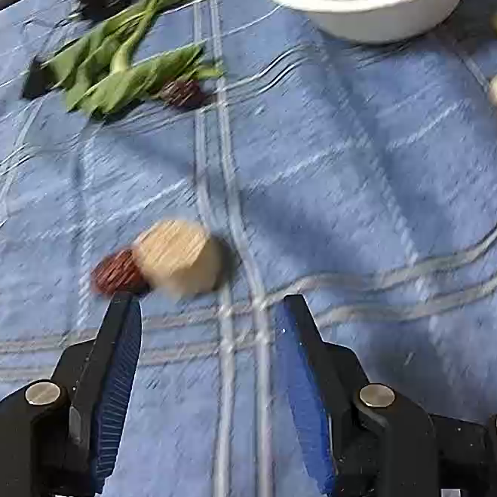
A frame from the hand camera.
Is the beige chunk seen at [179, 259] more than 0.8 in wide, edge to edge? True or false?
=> True
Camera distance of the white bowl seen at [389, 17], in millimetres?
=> 224 mm
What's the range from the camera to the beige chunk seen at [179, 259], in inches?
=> 7.3 in
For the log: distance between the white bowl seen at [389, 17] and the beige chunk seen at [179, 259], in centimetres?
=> 16.7 cm
